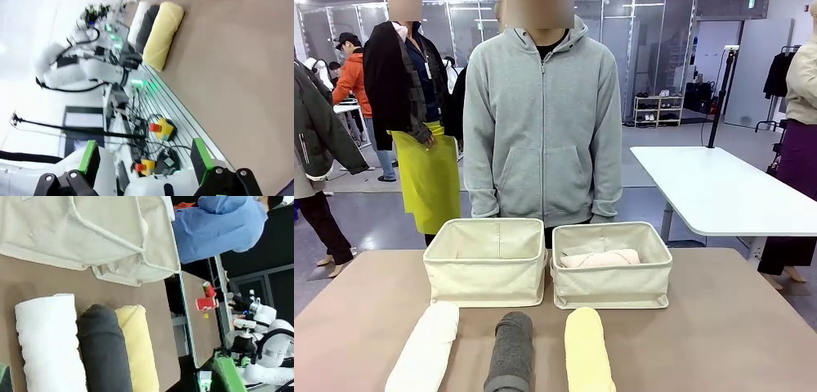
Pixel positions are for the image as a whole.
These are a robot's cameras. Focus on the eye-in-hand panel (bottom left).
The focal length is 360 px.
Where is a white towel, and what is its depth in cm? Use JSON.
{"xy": [53, 369], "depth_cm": 44.3}
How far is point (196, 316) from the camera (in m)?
2.33
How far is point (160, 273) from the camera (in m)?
0.84
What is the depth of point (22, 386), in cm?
46.2
